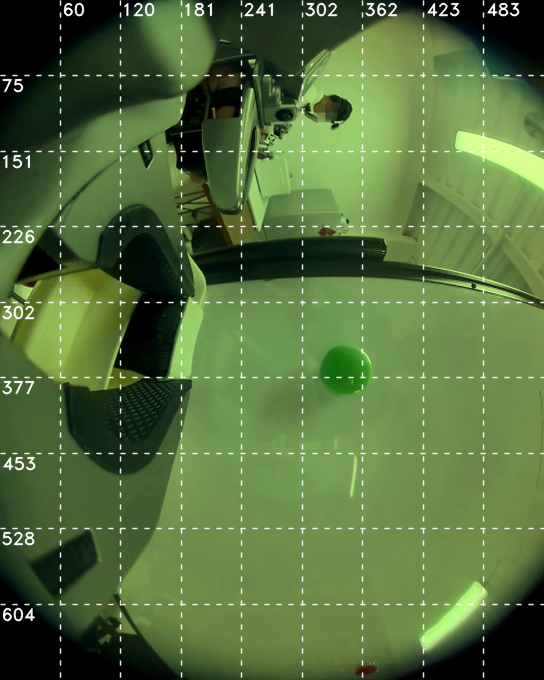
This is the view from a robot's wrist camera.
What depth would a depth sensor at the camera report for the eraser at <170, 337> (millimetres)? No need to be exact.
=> 86 mm
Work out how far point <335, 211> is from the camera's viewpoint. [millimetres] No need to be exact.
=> 1483 mm
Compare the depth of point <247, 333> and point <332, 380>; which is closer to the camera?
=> point <332, 380>
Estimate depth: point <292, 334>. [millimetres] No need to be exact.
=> 113 mm
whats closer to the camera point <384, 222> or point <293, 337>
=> point <293, 337>
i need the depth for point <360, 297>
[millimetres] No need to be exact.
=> 115 mm
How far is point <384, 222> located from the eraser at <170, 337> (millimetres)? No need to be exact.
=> 3214 mm
